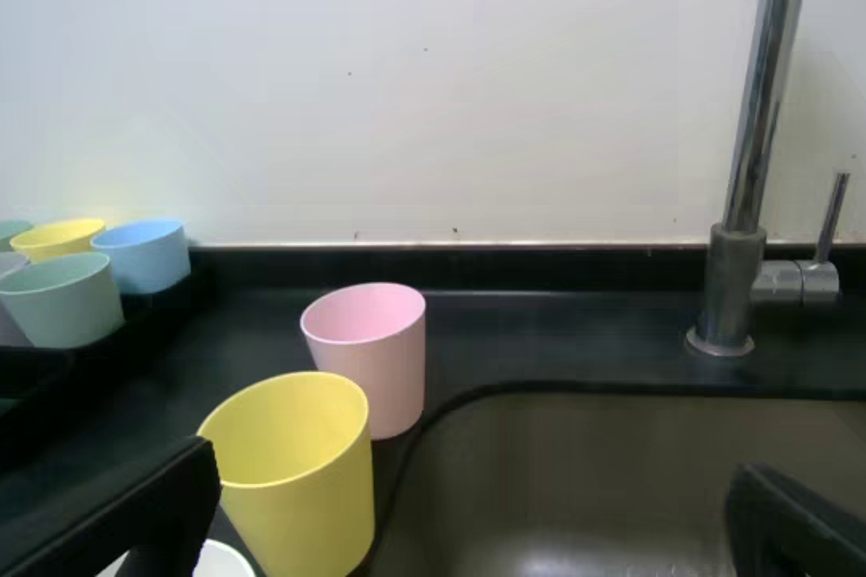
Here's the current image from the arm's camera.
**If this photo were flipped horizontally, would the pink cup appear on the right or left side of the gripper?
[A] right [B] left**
A

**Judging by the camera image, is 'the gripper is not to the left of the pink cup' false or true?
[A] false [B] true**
B

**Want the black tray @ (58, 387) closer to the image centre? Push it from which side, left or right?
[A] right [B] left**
B

